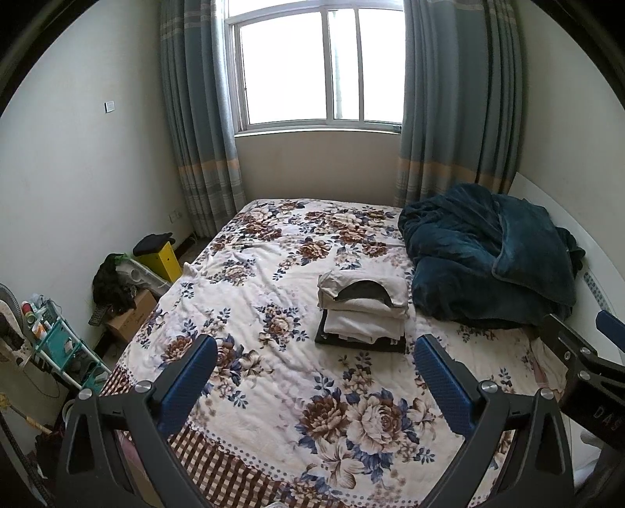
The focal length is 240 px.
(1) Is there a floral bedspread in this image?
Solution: Yes.
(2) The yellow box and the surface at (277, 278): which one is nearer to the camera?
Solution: In this photo, of the yellow box and the surface at (277, 278), the one closer to the camera is the surface at (277, 278).
